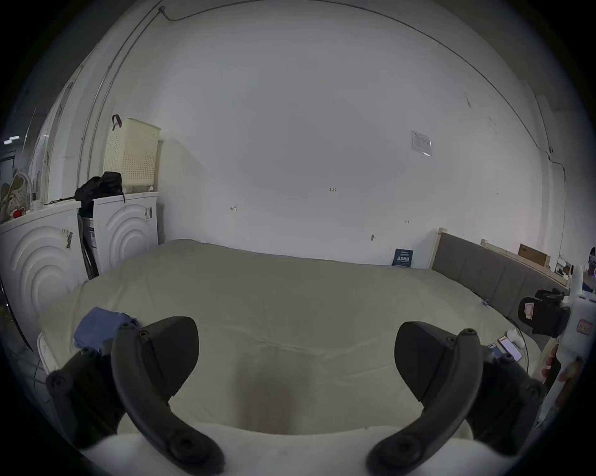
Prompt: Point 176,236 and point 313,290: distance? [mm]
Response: I'd say 1124mm.

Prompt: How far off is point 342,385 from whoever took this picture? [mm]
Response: Close to 298mm.

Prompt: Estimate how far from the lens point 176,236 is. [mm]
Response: It's 1161mm away.

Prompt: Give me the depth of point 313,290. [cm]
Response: Maybe 73.0cm.

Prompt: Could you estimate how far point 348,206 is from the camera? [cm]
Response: I'd estimate 112.6cm.

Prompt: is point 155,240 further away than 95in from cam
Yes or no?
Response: No.

